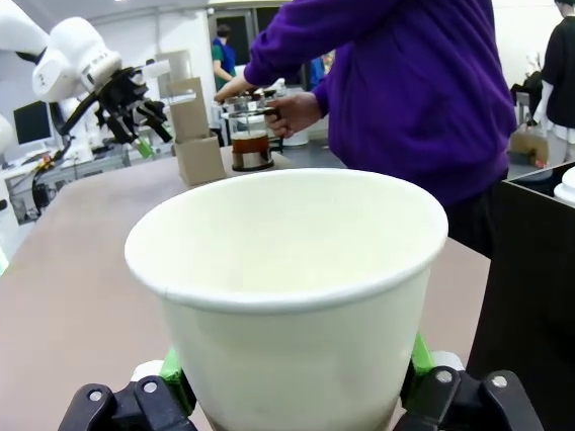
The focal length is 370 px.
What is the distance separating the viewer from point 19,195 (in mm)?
2013

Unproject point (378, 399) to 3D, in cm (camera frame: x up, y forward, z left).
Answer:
(-4.8, 8.7, -2.4)

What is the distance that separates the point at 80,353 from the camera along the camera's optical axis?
0.931 ft

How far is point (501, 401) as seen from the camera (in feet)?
0.248

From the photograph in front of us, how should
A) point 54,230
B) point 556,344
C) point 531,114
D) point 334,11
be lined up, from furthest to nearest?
point 531,114 → point 54,230 → point 334,11 → point 556,344

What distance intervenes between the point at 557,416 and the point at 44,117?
336.4 cm

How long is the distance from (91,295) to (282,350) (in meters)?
0.386

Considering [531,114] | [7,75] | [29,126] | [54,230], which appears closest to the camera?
[54,230]

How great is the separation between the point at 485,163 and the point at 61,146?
311.9 cm

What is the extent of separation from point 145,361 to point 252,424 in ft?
0.749

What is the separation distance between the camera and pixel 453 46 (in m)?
0.457

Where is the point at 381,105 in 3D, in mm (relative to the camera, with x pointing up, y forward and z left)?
(166, 529, -142)

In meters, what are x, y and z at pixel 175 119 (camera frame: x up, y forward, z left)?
(0.213, 0.774, 0.246)

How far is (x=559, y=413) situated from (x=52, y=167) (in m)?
2.545

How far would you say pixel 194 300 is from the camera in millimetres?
67

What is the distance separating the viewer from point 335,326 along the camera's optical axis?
68 millimetres

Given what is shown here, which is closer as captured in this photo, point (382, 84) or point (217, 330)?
point (217, 330)

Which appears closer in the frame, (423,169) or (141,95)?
(423,169)

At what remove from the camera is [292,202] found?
0.136 metres

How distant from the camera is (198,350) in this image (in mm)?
77

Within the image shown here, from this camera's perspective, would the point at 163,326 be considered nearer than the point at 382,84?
Yes

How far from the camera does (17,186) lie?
6.522 feet

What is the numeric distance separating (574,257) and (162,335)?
1.028ft
